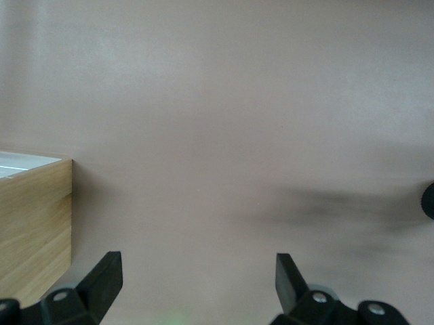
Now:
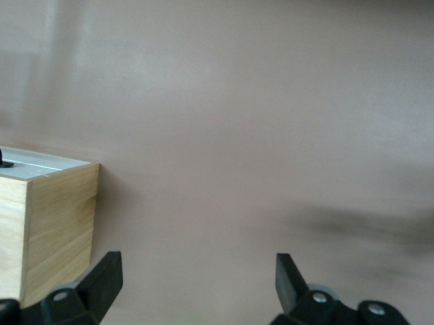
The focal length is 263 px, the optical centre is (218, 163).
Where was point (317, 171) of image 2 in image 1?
[299, 155]
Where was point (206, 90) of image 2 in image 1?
[180, 75]
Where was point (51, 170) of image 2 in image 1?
[16, 170]
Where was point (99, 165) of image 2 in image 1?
[71, 161]
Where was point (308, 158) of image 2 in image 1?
[289, 141]
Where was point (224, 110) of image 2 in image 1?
[201, 96]
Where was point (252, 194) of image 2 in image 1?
[234, 182]
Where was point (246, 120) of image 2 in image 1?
[224, 105]
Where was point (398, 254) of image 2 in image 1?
[380, 231]
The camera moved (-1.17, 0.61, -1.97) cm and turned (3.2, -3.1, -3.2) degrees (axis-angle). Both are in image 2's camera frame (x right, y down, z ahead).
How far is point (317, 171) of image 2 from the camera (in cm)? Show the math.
Match in image 1: (299, 155)
Lens distortion: small
Corrected for the turn = (299, 155) rotated by (-3.2, 3.1, 3.2) degrees = (315, 175)
Disparity in y = 175 − 171 = 4 px, too small to triangulate
Estimated depth ≈ 54.6 cm
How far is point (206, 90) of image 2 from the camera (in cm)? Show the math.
Match in image 1: (180, 75)
Lens distortion: small
Corrected for the turn = (180, 75) rotated by (-3.2, 3.1, 3.2) degrees = (199, 90)
Disparity in x = 199 − 206 = -7 px, too small to triangulate
Estimated depth ≈ 54.3 cm
